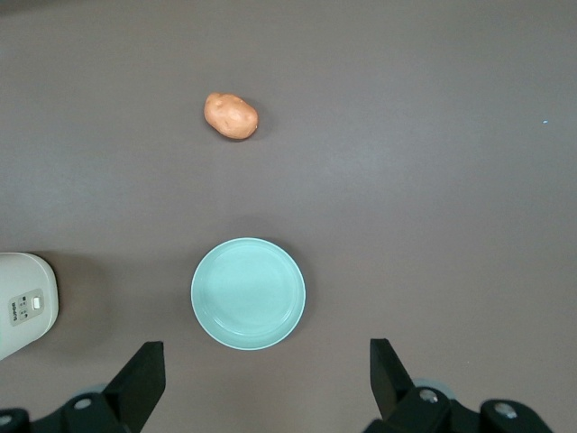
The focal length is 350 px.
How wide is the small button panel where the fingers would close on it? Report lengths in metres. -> 0.056
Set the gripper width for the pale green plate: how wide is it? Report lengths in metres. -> 0.199
